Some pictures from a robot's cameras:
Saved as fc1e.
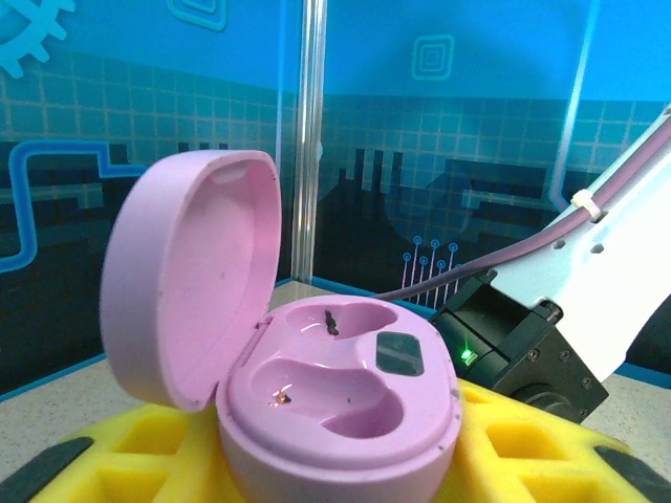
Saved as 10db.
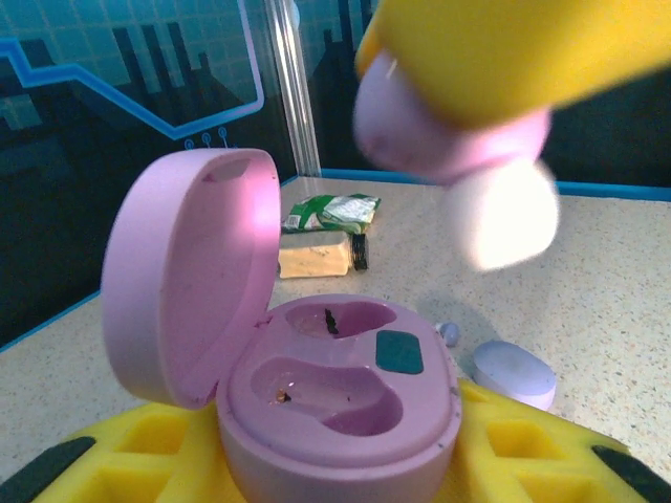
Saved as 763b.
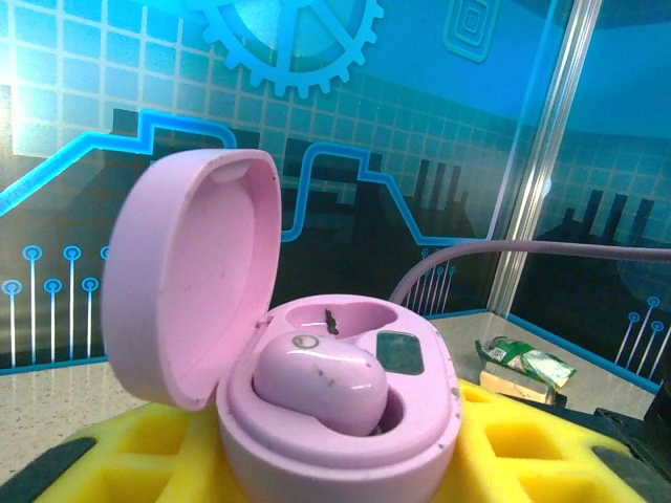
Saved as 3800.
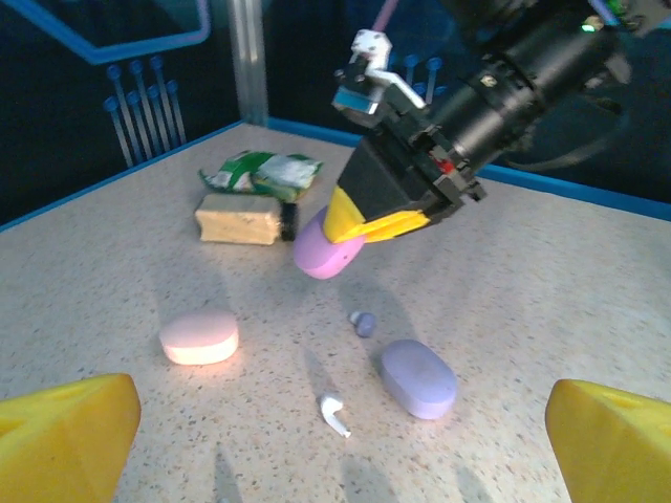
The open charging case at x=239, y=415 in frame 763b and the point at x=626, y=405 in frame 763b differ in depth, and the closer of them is the open charging case at x=239, y=415 in frame 763b.
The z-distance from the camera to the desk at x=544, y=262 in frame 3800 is 430 mm.
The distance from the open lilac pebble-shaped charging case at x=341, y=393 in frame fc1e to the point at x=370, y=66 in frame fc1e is 840 mm.
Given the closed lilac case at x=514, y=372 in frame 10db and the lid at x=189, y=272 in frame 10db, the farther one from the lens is the closed lilac case.
